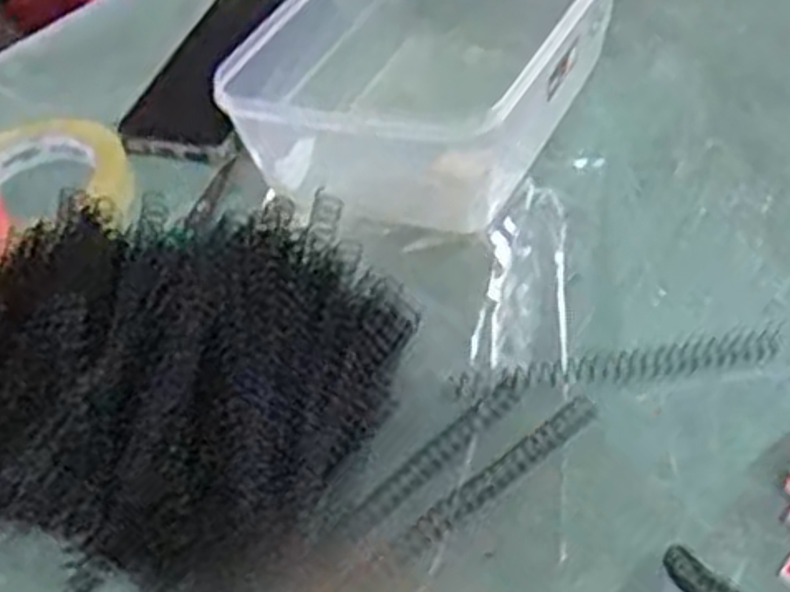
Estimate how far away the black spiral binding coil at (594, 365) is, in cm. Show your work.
Edges: (454, 391), (778, 346)
True size ≈ 15.2 cm
Apparent size = √((778 - 454)² + (391 - 346)²) = 327 px
Focal length ≈ 1090 px
Depth = focal length · true size / apparent size = 1090 · 15.2 / 327 = 50.7 cm
